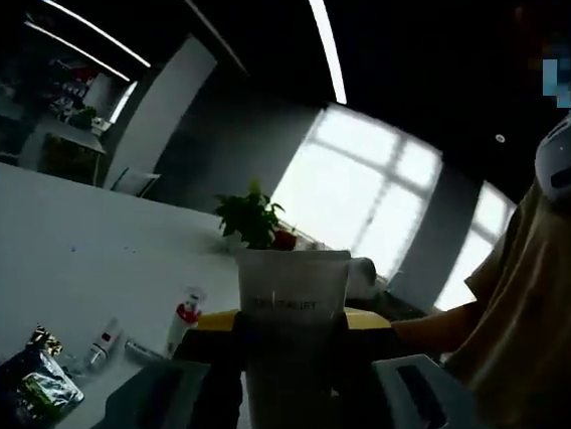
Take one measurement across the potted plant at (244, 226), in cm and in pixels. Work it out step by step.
Actual span ≈ 31.2 cm
Edge pixels: (223, 236), (276, 213)
Apparent span = √((276 - 223)² + (236 - 213)²) = 58 px
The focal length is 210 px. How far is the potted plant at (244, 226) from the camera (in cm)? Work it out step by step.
Distance = focal length · actual span / apparent span = 210 · 31.2 / 58 = 113.0 cm
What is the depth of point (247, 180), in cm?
270.4
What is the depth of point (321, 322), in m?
0.09
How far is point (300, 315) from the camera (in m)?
0.09
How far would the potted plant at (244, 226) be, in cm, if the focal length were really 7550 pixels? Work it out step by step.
Distance = focal length · actual span / apparent span = 7550 · 31.2 / 58 = 4061.4 cm
